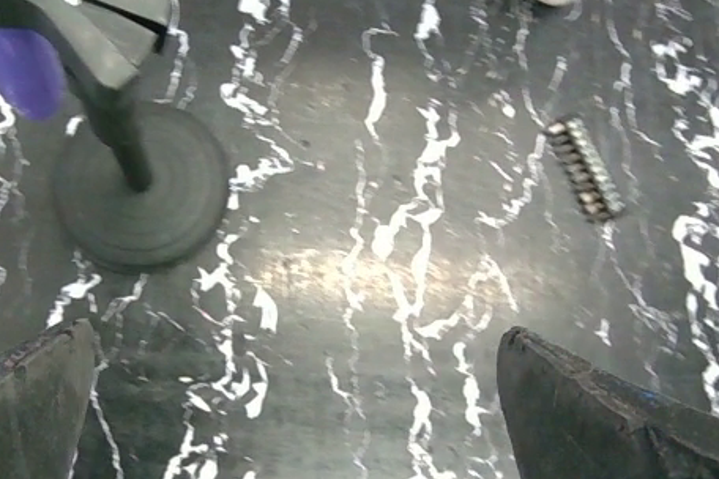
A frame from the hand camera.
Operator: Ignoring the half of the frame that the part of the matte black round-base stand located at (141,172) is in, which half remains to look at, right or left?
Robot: right
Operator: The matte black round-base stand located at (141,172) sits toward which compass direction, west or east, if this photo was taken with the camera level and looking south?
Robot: east
